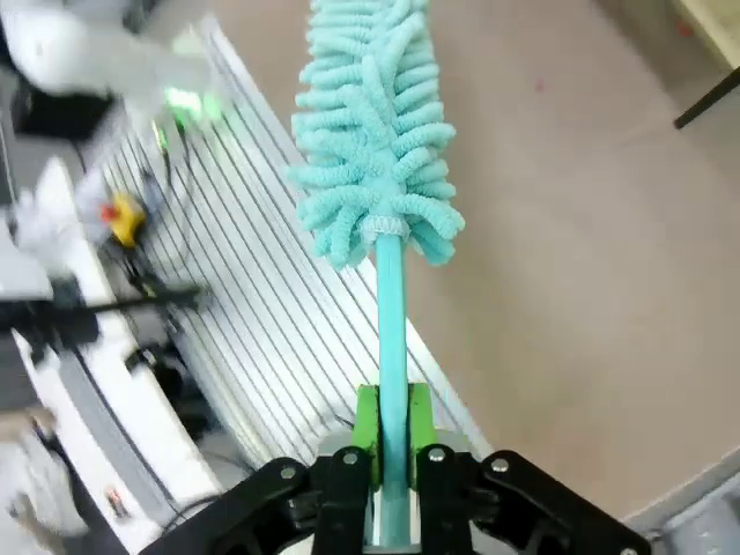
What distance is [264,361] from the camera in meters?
0.735

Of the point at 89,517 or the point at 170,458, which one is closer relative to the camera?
the point at 170,458

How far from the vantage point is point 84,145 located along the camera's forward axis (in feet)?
6.449

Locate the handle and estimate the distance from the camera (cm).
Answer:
(390, 334), 13.4 cm

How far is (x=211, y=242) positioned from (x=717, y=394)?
0.840m

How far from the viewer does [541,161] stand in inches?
16.28

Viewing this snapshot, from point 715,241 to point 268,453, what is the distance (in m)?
0.808

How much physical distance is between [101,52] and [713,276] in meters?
0.857

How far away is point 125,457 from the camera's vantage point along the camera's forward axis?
2.530ft

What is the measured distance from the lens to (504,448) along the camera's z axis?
18.25 inches

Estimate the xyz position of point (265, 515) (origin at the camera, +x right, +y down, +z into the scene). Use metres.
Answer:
(-0.025, 0.055, 0.089)

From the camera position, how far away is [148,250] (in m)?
0.808

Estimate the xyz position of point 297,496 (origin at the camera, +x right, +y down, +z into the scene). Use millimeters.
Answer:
(-18, 53, 96)

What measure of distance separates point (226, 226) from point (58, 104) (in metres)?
1.695

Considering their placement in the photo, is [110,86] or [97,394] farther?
[97,394]

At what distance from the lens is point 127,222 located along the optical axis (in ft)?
2.482

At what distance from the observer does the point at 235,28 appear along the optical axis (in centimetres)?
52.1

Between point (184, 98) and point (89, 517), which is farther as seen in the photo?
point (89, 517)
